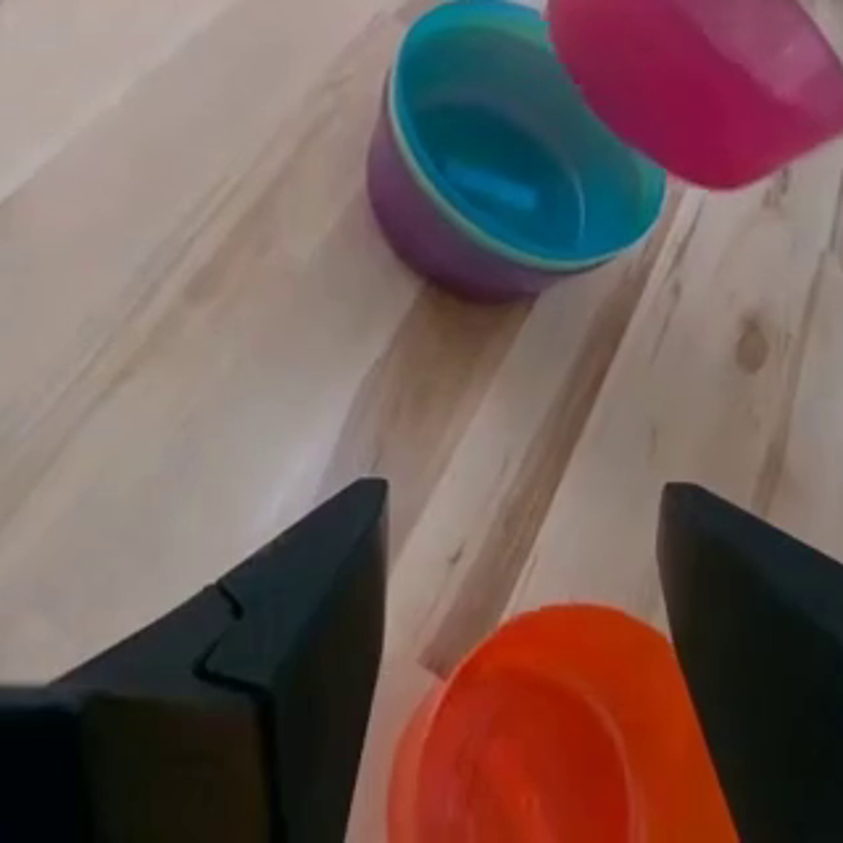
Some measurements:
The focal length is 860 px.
Operator: I need the distance from the fingertips to the orange bowl at (562, 725). Round it.
Robot: approximately 22 cm
